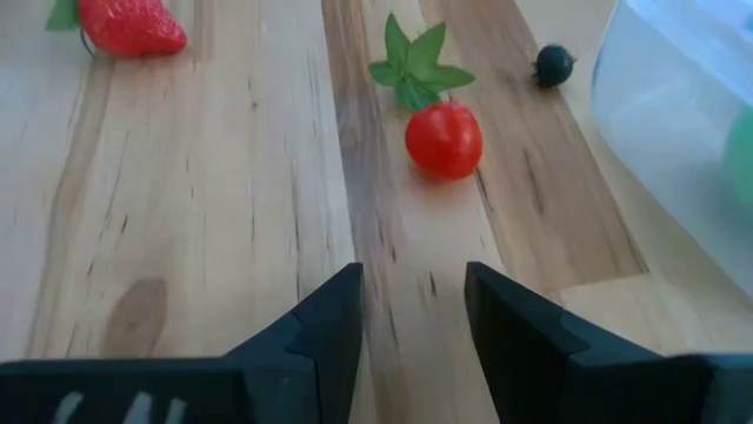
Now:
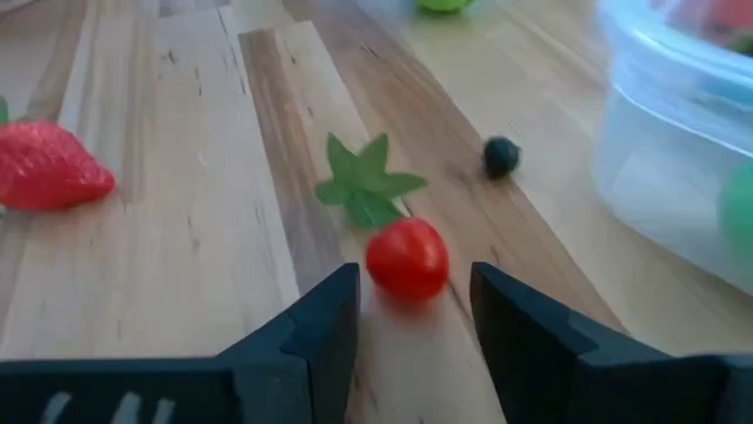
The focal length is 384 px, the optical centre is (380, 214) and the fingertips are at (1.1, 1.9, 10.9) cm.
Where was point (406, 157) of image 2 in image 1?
[459, 53]
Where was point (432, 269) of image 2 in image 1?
[465, 153]
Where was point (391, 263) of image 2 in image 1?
[428, 141]
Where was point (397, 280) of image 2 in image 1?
[431, 158]
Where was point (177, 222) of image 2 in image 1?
[239, 84]
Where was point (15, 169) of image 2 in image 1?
[106, 9]
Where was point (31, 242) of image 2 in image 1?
[115, 82]
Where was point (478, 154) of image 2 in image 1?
[530, 60]
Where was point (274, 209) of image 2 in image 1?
[328, 84]
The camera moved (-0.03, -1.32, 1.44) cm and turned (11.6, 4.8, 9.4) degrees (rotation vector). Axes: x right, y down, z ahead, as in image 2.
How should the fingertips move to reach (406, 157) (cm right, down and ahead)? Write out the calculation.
Match in image 1: (459, 53)
Lens distortion: small
Without the rotation = (459, 53) rotated by (-11.6, -4.8, -9.4) degrees = (403, 132)
Parallax in y = 132 - 157 = -25 px
Pixels from centre = 132 - 214 = -82 px
Depth = (focal length * move down - pixels from centre * move ahead) / parallax = (384 * (-1.32) - (-82) * 1.44) / (-25) = (-506.88 - (-118.08)) / (-25) = -388.8 / (-25) = 15.6 cm
Right of the camera = (x - centre x) * depth / focal length = (406 - 380) * 15.6 / 384 = 1.1 cm
Down from the camera = (y - centre y) * depth / focal length = (157 - 214) * 15.6 / 384 = -2.3 cm
From the fingertips = (right, down, depth) - fingertips = (1.1, -2.3, 15.6) - (1.1, 1.9, 10.9) = (0.0, -4.2, 4.7) cm
Between the fingers? no
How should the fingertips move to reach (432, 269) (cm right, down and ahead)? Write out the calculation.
Match in image 1: (465, 153)
Lens distortion: small
Without the rotation = (465, 153) rotated by (-11.6, -4.8, -9.4) degrees = (426, 221)
Parallax in y = 221 - 269 = -48 px
Pixels from centre = 221 - 214 = 7 px
Depth = (focal length * move down - pixels from centre * move ahead) / parallax = (384 * (-1.32) - 7 * 1.44) / (-48) = (-506.88 - 10.08) / (-48) = -516.96 / (-48) = 10.8 cm
Right of the camera = (x - centre x) * depth / focal length = (432 - 380) * 10.8 / 384 = 1.5 cm
Down from the camera = (y - centre y) * depth / focal length = (269 - 214) * 10.8 / 384 = 1.5 cm
From the fingertips = (right, down, depth) - fingertips = (1.5, 1.5, 10.8) - (1.1, 1.9, 10.9) = (0.4, -0.4, -0.1) cm
Between the fingers? yes
